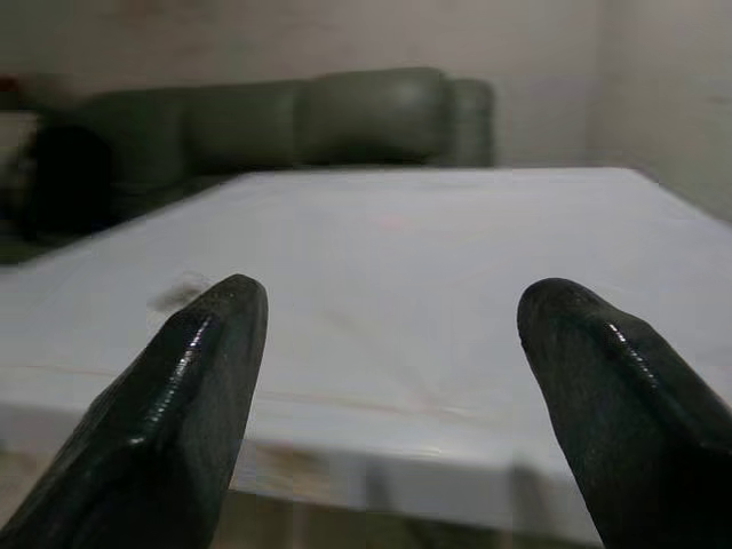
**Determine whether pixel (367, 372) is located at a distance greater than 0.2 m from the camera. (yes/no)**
yes

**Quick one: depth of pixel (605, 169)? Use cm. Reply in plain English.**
Pixel (605, 169) sits 81.0 cm from the camera.

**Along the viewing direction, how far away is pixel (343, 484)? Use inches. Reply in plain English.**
The depth of pixel (343, 484) is 8.2 in.

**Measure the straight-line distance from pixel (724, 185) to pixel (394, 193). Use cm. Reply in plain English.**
distance from pixel (724, 185) to pixel (394, 193) is roughly 55.5 cm

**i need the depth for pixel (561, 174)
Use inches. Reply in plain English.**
The z-distance from the camera to pixel (561, 174) is 31.4 in.

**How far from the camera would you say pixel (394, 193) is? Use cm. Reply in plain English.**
Measured from the camera, pixel (394, 193) is 79.7 cm away.

